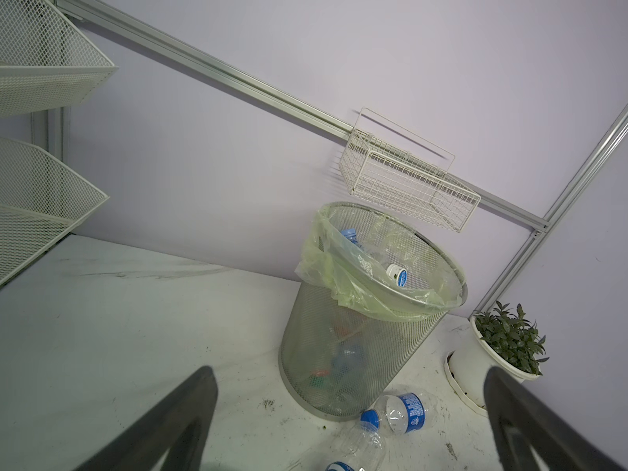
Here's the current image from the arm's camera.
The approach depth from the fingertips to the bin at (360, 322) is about 20.7 cm.
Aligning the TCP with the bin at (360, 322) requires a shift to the right.
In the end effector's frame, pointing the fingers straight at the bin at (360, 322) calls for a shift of 1.5 cm to the right and 17.5 cm down.
